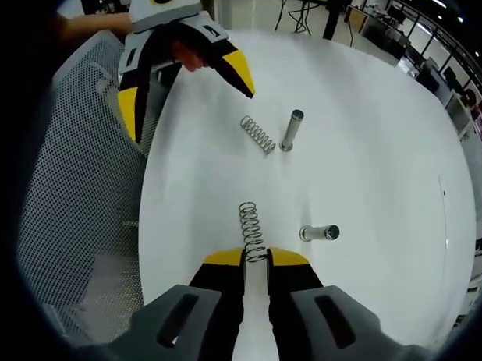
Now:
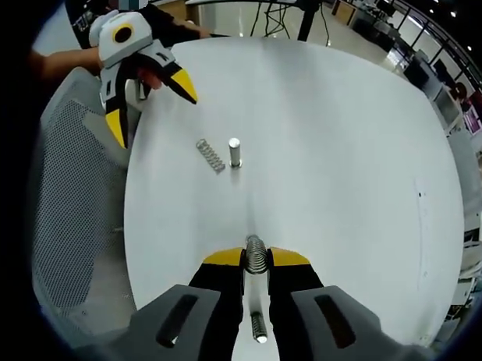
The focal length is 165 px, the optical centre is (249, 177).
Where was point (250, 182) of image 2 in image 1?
[303, 167]
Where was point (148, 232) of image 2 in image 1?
[173, 225]
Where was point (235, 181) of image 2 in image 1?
[286, 165]
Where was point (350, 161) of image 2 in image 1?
[390, 155]
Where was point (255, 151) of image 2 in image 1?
[304, 136]
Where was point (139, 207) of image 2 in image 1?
[162, 192]
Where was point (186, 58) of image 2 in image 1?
hidden
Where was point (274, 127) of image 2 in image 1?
[320, 115]
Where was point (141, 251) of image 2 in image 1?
[161, 248]
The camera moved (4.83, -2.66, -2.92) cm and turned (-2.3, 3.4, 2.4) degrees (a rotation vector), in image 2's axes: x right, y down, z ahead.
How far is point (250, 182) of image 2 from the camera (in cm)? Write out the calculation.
Same point in image 1: (303, 167)
Lens distortion: small
With the camera's turn undone = (303, 167) rotated by (2.3, -3.4, -2.4) degrees = (292, 159)
Disparity in x = 292 - 250 = 42 px
Pixels from centre = 292 - 249 = 43 px
Depth = (focal length * move right - pixels from centre * move ahead) / disparity = (165 * 4.83 - 43 * (-2.92)) / 42 = (796.95 - (-125.56)) / 42 = 922.51 / 42 = 22.0 cm
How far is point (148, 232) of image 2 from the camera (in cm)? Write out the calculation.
Same point in image 1: (173, 225)
Lens distortion: too large to triangulate
Depth ~ 18.5 cm
